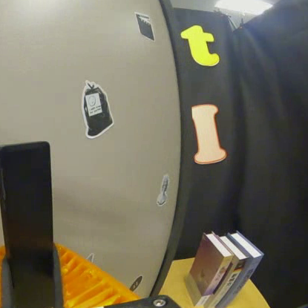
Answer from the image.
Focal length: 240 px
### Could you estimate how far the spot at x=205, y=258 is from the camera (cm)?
53

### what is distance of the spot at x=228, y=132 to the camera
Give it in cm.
106

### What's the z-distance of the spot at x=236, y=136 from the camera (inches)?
42

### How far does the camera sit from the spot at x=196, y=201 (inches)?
40

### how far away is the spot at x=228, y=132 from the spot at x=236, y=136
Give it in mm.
47

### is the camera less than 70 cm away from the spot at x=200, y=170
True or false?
false

